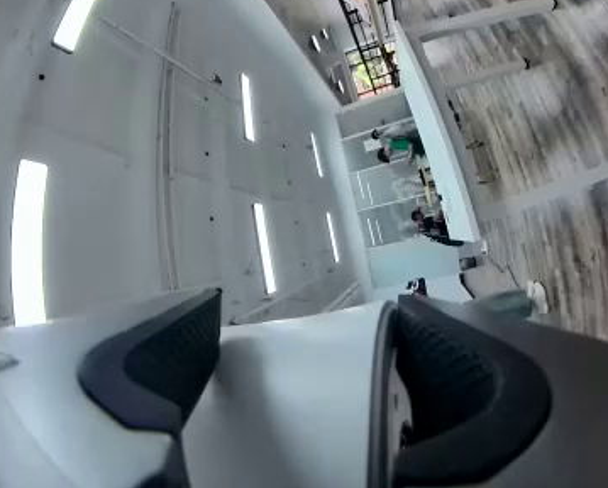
Query: Say how far the spot at pixel (195, 87) is from the spot at pixel (386, 292). [meters]
Result: Approx. 6.41m.
Query: The spot at pixel (361, 243) is how far from the camera in meters?
Result: Approx. 6.84m.
Query: Check if the spot at pixel (197, 33) is closer to camera than the spot at pixel (522, 170).
Result: No.
Query: Which is farther out, the spot at pixel (185, 270) or the spot at pixel (386, 292)?
Result: The spot at pixel (386, 292).
